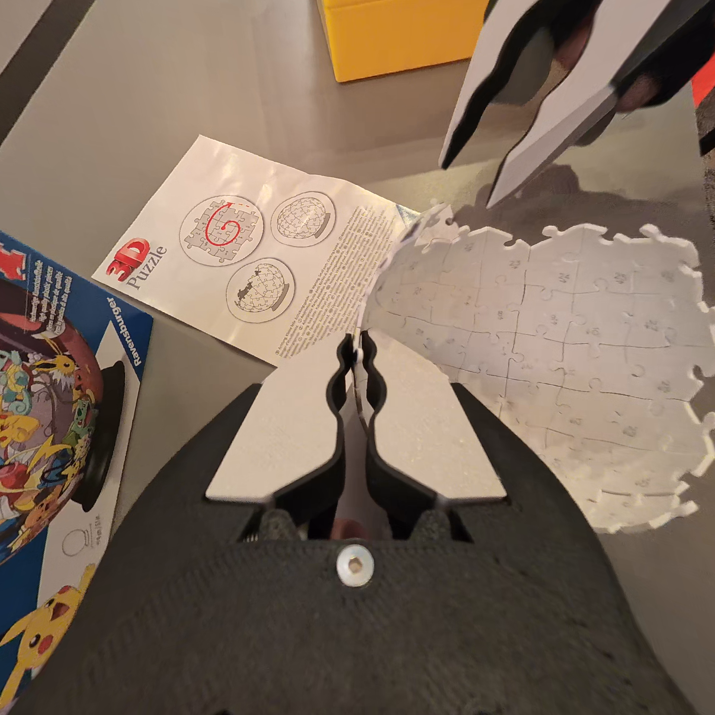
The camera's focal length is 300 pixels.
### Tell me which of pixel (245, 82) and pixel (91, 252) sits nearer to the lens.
Pixel (91, 252)

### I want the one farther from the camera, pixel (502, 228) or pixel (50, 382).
Pixel (502, 228)

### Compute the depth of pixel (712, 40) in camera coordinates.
Approx. 131 mm

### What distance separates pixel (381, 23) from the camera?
Approx. 225 mm

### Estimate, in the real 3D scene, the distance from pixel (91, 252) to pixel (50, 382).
Approx. 137 mm

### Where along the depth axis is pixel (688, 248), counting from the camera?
Approx. 107 mm

